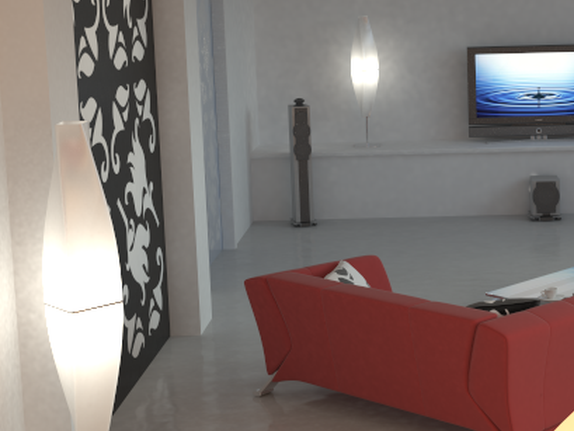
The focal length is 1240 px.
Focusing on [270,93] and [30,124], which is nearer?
[30,124]

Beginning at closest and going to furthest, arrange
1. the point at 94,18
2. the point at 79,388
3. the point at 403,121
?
1. the point at 79,388
2. the point at 94,18
3. the point at 403,121

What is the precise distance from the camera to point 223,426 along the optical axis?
667 cm

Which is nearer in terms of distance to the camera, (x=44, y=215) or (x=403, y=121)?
(x=44, y=215)

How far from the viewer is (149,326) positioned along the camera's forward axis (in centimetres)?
778

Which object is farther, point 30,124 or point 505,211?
point 505,211

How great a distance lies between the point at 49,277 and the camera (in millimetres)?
5098

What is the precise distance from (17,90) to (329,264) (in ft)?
7.85

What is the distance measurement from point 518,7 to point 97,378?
7804 millimetres

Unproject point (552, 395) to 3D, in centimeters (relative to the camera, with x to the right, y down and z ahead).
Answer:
(127, 87, 595)

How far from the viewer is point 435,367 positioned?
5.98 metres

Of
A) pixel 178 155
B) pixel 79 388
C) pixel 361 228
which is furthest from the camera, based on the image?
pixel 361 228

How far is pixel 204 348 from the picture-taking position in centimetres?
803

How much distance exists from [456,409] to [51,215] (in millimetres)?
2173

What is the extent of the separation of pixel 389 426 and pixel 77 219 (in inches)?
90.4

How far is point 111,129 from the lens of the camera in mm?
6954

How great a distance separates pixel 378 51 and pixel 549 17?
1.70m

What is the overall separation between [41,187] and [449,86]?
7.32 m

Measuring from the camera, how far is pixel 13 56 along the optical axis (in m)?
5.22

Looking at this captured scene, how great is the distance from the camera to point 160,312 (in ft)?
26.5

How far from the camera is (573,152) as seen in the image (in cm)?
1145

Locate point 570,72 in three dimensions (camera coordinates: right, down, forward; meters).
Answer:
(2.71, -1.37, 11.66)

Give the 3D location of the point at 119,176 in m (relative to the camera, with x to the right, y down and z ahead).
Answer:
(-0.93, -0.23, 7.12)
